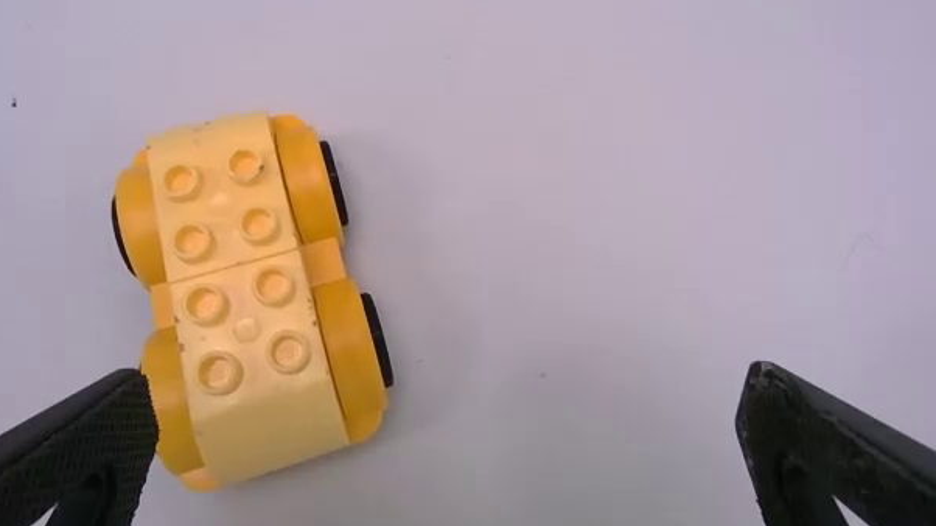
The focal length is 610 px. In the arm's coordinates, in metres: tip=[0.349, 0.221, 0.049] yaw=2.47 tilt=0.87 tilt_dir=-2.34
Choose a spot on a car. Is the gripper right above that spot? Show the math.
Car: pixel (254, 294)
Going straight down, the gripper lands at: (412, 419)
Error right in the image ≈ -0.040 m
Error up in the image ≈ 0.026 m
Image right, in the arm's axes = (cos(yaw), sin(yaw)) = (cos(2.47), sin(2.47)) = (-0.783, 0.622)
Image up, in the arm's axes = (-sin(yaw), cos(yaw)) = (-0.622, -0.783)
Move = error right × image right + error up × image up = -0.040 × (-0.783, 0.622) + 0.026 × (-0.622, -0.783) = (0.015, -0.045) m
New position = tip + move = (0.349, 0.221) + (0.015, -0.045) = (0.364, 0.176) m
Distance to move = √(0.015² + (-0.045)²) = 0.047 m
Lined up (within 0.02 m)? 0.047 ≥ 0.02, so no
